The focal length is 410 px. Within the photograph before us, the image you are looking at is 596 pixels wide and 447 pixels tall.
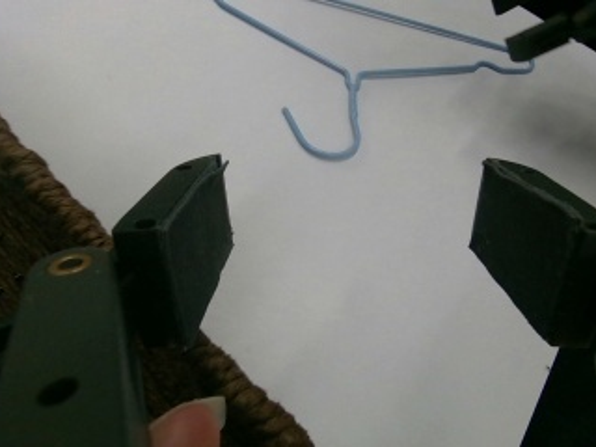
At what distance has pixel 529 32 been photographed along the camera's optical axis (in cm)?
28.9

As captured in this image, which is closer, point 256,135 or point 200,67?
point 256,135

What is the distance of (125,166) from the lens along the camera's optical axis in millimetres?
259

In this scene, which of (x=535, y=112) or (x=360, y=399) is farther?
(x=535, y=112)

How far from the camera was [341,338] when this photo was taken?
0.744 ft

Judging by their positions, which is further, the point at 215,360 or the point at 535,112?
the point at 535,112

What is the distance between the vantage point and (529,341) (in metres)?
0.246

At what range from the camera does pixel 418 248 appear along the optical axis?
26.7 centimetres

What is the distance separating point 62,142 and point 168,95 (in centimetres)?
7.6

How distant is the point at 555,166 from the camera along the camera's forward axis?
0.337 meters

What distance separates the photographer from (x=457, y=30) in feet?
1.372

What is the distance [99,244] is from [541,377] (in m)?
0.253

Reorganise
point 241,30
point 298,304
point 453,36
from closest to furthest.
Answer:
point 298,304 → point 241,30 → point 453,36

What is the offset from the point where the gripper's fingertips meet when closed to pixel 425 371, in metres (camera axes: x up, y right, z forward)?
(-0.089, 0.060, 0.118)

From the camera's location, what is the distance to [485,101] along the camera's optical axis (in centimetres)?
36.4

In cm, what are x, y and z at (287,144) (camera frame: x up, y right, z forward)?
(5.7, -0.7, 29.3)

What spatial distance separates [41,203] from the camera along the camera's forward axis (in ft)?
0.364

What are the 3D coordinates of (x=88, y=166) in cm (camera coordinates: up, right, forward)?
(3.4, -12.6, 25.4)

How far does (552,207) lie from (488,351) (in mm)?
189

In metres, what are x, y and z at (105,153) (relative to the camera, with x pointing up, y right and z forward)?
(0.044, -0.119, 0.261)

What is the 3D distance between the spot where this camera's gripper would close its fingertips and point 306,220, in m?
0.156

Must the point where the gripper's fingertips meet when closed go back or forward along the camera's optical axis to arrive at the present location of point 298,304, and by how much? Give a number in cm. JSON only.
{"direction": "forward", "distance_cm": 12.6}

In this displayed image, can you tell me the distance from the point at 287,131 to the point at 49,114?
0.503 ft

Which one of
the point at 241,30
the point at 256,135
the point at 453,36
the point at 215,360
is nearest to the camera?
the point at 215,360

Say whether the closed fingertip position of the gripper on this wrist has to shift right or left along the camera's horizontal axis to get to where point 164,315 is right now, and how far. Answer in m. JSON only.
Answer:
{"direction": "left", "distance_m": 0.040}

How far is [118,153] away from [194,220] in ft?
0.648

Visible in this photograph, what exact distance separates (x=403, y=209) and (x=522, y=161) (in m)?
0.136
